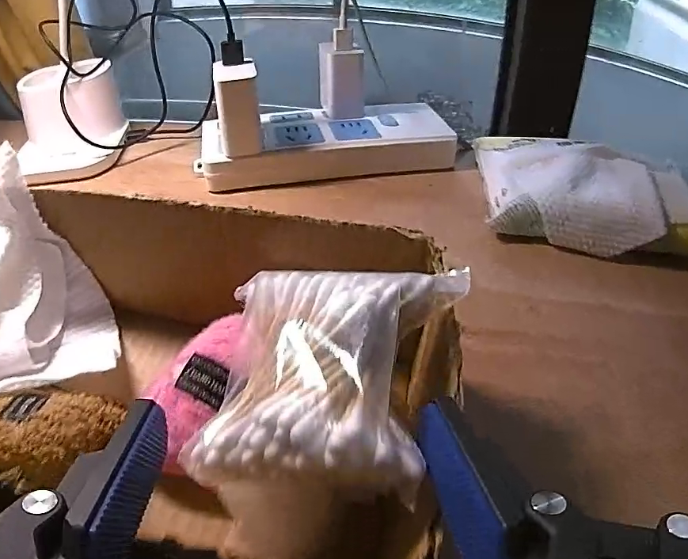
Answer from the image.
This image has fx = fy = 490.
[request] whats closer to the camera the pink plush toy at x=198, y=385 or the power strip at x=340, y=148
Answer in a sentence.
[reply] Looking at the pink plush toy at x=198, y=385 and the power strip at x=340, y=148, the camera sits closer to the pink plush toy.
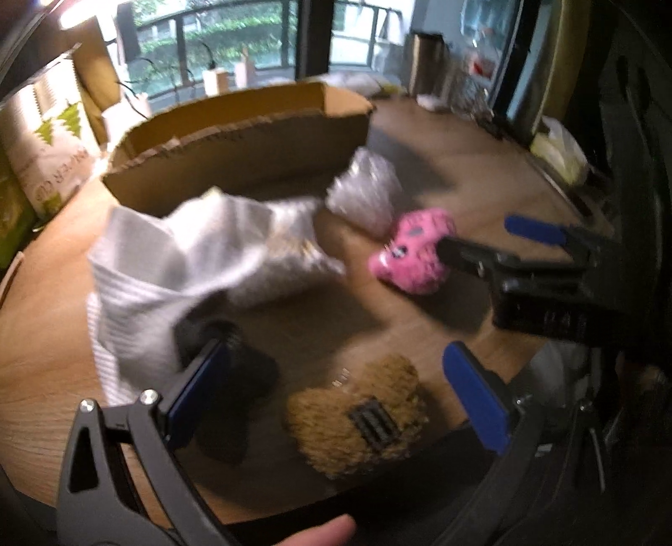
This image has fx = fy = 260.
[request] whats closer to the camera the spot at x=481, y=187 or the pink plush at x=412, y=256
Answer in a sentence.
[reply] Looking at the spot at x=481, y=187 and the pink plush at x=412, y=256, the camera sits closer to the pink plush at x=412, y=256.
